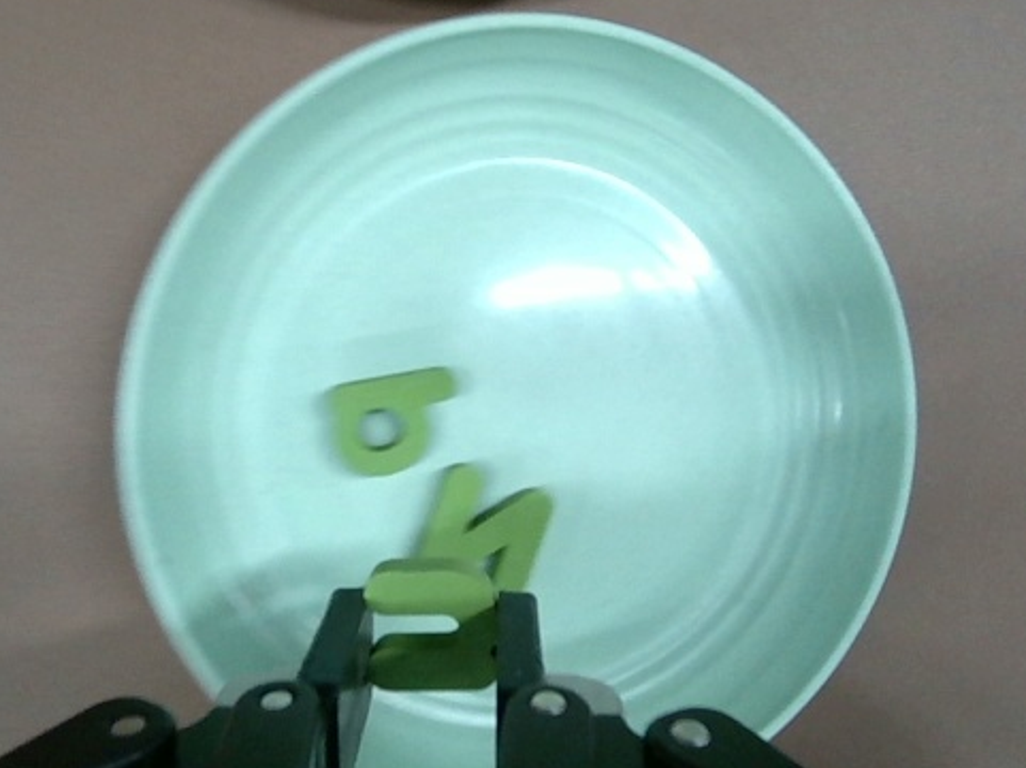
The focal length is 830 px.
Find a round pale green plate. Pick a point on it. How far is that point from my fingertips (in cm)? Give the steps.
Where the fingertips would meet: at (432, 665), depth: about 16.4 cm
Round pale green plate: at (551, 210), depth: about 22.3 cm
Forward = object depth - fingertip depth = 22.3 - 16.4 = 5.9 cm
Right of the fingertips: about 2.8 cm
Down from the fingertips: about -10.1 cm
Straight-line distance = sqrt(forward^2 + right^2 + down^2) = sqrt(5.9^2 + 2.8^2 + (-10.1)^2) = 12.0 cm
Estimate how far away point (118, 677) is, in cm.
20.6
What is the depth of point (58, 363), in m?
0.203
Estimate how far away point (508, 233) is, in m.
0.221
